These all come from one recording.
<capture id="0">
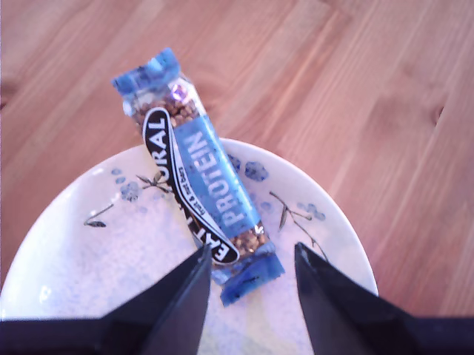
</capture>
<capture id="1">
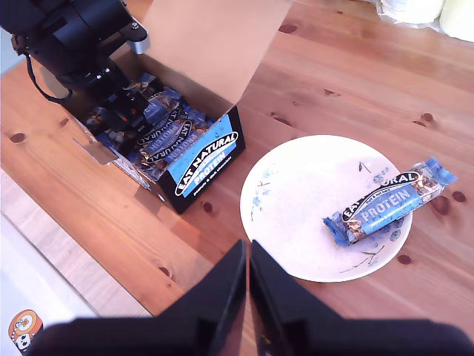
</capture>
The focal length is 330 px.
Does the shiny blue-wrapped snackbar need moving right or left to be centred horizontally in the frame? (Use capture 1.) Left.
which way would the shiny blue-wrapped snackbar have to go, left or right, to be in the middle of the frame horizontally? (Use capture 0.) Right.
